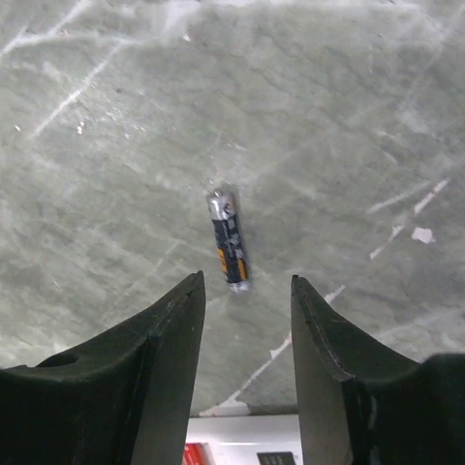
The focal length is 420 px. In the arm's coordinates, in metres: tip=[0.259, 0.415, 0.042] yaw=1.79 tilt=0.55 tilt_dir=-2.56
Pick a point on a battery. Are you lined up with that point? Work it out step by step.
Battery: at (219, 199)
Spot straight below the gripper: (263, 251)
Error right in the image ≈ -0.016 m
Error up in the image ≈ 0.024 m
Image right, in the arm's axes = (cos(yaw), sin(yaw)) = (cos(1.79), sin(1.79)) = (-0.217, 0.976)
Image up, in the arm's axes = (-sin(yaw), cos(yaw)) = (-0.976, -0.217)
Move = error right * image right + error up * image up = -0.016 * (-0.217, 0.976) + 0.024 * (-0.976, -0.217) = (-0.020, -0.021) m
Goal = tip + move = (0.259, 0.415) + (-0.020, -0.021) = (0.239, 0.394) m
Length of the move = sqrt((-0.020)^2 + (-0.021)^2) = 0.029 m
Lined up (within 0.02 m)? 0.029 >= 0.02, so no
